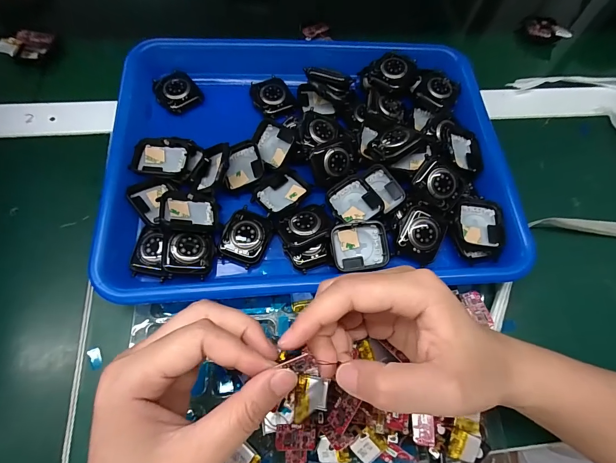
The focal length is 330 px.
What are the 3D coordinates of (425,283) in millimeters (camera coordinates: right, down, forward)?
(60, 26, 169)

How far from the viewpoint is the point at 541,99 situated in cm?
36.7

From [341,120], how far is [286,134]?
6.3 centimetres

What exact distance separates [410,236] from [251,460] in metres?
0.19

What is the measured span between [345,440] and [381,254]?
12.7cm

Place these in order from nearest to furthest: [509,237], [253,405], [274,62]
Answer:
[253,405] < [509,237] < [274,62]

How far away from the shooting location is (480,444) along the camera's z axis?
231 mm

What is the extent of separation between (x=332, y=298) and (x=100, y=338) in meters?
0.20

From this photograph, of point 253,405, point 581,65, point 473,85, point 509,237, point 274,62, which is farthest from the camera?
point 581,65

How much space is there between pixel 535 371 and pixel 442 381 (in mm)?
73

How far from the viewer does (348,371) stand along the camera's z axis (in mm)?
161

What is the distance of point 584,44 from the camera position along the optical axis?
2.704 feet

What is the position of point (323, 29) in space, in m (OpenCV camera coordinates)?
(0.018, -0.233, 0.385)

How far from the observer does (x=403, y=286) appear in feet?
0.54

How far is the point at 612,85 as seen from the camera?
0.38 meters

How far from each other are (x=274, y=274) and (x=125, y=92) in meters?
0.20

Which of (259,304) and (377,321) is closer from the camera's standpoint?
(377,321)

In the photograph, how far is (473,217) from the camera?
27.9 centimetres

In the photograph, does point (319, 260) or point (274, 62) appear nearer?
point (319, 260)

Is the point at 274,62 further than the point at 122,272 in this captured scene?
Yes

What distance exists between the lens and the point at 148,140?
283 mm

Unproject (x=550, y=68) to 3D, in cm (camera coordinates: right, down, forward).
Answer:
(62.2, -41.7, 85.5)

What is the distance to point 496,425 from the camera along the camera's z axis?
0.24 m
